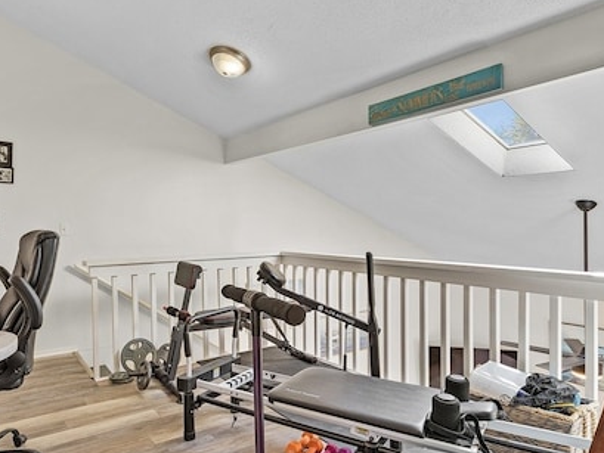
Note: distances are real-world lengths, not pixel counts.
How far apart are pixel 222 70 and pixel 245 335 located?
7.48 ft

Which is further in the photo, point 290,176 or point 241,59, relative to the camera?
point 290,176

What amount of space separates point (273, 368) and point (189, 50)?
236 centimetres

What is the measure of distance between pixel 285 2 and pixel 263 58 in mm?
577

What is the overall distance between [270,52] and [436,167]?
163cm

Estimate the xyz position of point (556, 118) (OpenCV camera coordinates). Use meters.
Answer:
(1.44, -0.62, 2.75)

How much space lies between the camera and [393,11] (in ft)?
7.48

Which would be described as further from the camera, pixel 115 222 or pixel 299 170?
pixel 299 170

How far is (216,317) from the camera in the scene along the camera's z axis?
111 inches

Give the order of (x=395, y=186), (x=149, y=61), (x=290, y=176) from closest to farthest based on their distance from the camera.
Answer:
(x=149, y=61) → (x=395, y=186) → (x=290, y=176)

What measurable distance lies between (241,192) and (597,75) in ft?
10.8

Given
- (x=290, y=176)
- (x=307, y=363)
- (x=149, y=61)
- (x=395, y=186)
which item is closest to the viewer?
(x=307, y=363)

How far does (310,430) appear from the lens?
1966 millimetres

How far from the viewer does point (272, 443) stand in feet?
7.70

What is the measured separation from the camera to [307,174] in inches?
194

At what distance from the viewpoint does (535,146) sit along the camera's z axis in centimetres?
330

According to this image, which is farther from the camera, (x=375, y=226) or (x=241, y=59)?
(x=375, y=226)

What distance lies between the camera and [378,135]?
3527 millimetres

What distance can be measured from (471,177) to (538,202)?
0.50 metres

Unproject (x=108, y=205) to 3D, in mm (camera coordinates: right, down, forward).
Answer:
(-1838, -196, 4063)

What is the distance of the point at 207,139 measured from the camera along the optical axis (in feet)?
15.1

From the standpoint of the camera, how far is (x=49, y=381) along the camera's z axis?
122 inches

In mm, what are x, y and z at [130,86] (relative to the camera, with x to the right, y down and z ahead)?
(-1653, -1347, 4140)
